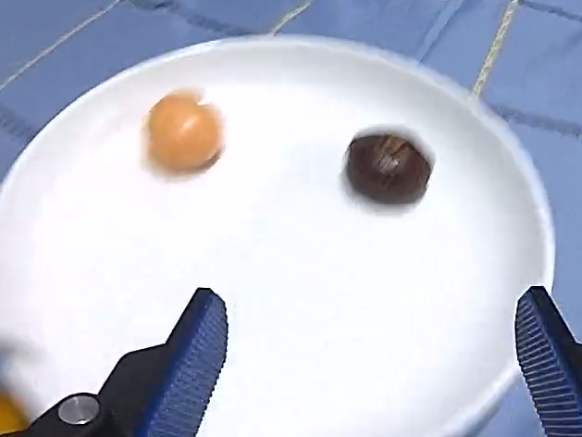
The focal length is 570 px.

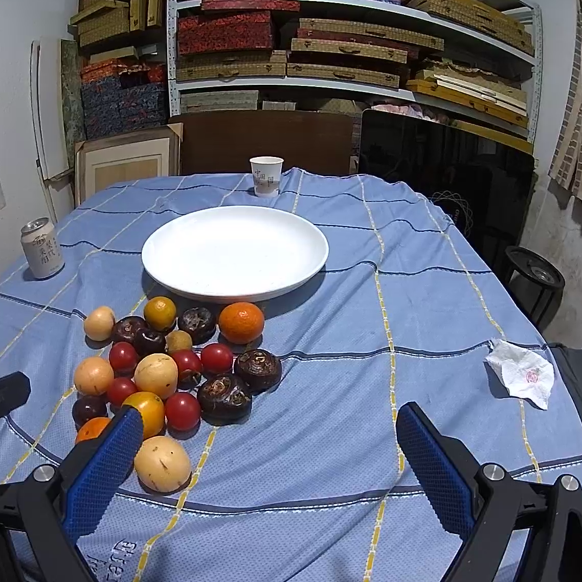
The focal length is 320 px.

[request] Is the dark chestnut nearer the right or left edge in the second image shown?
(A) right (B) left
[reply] B
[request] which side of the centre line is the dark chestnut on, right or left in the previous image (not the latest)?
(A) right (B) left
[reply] A
